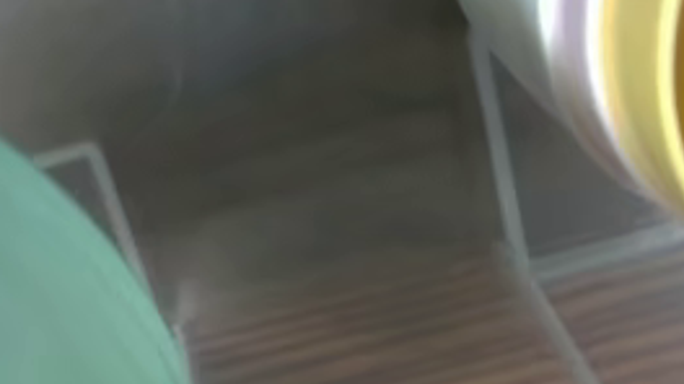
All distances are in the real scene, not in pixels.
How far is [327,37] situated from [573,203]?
0.086 metres

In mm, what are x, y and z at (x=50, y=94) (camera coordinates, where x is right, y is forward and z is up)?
(-78, 215, 26)

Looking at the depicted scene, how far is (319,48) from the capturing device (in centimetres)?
22.3

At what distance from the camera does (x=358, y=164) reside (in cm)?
23.6

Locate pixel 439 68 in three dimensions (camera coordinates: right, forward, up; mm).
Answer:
(25, 230, 33)

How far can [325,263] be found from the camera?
0.245 meters

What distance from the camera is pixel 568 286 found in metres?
0.260

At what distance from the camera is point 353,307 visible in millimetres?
251

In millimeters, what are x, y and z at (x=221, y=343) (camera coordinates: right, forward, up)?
(-36, 249, -45)

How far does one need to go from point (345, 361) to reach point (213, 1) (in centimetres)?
11.4

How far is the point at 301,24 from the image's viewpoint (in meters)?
0.220

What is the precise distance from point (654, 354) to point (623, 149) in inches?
6.68

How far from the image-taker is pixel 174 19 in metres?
0.214

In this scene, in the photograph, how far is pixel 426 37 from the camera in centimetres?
22.7

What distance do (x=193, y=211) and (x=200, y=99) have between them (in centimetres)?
3.2

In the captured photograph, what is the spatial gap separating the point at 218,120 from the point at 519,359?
0.385 ft

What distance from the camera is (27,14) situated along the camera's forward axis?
8.14 inches
